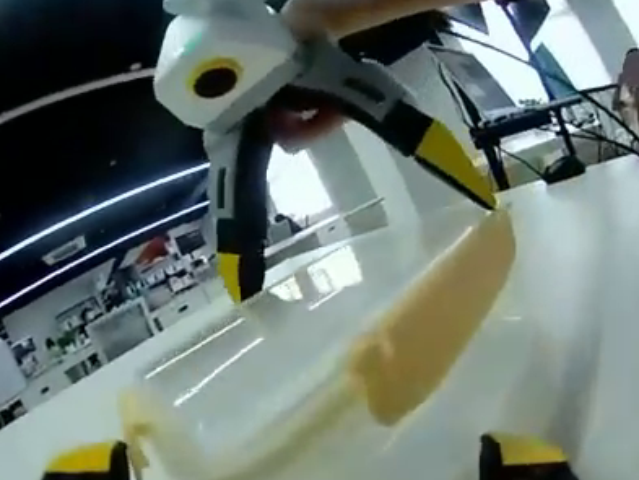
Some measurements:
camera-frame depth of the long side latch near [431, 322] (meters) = 0.09
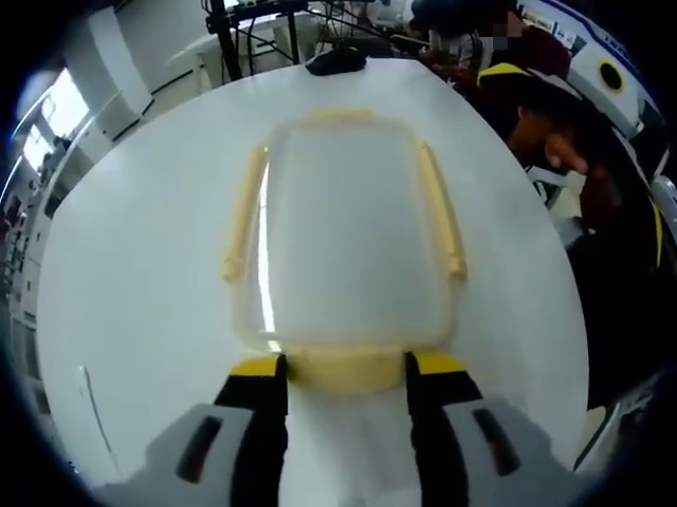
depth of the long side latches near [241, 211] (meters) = 0.16
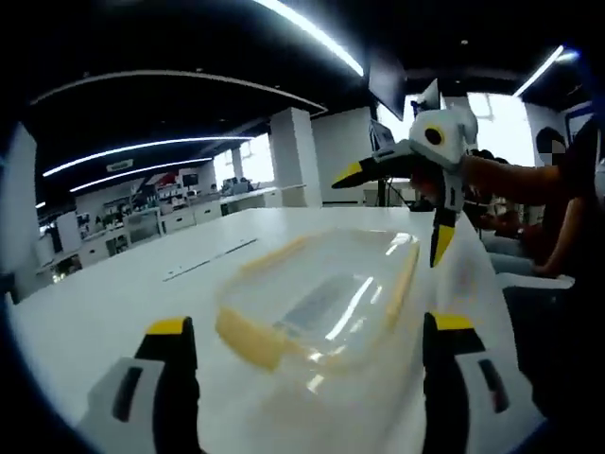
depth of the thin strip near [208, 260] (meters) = 0.45
